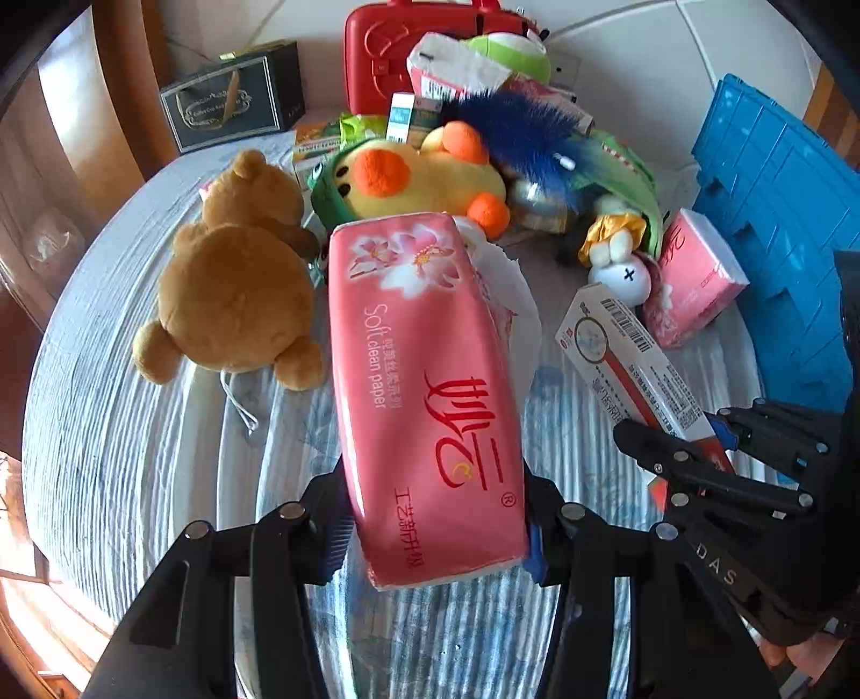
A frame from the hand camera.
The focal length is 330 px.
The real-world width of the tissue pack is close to 4.9 cm.
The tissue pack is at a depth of 8.7 cm.
